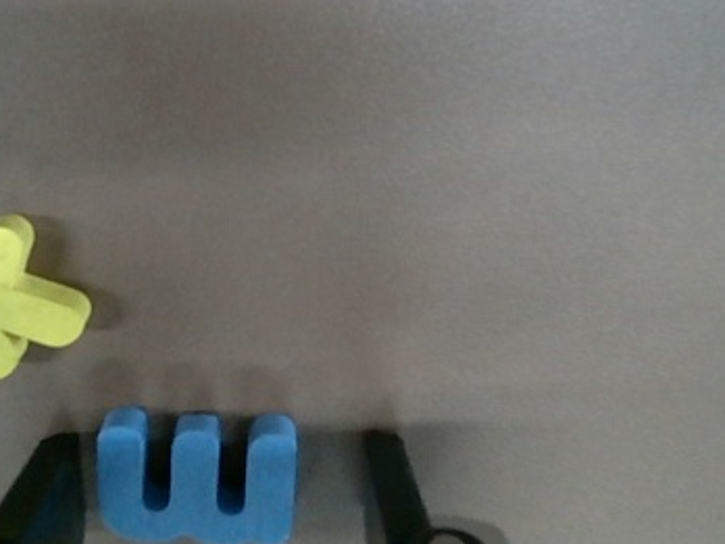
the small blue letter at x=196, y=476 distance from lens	6 in
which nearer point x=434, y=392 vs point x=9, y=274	Point x=9, y=274
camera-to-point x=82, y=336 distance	6 in
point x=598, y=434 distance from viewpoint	6 in
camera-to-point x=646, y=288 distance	6 in
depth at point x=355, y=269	6 in
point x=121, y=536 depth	6 in
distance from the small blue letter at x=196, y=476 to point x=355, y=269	2 in
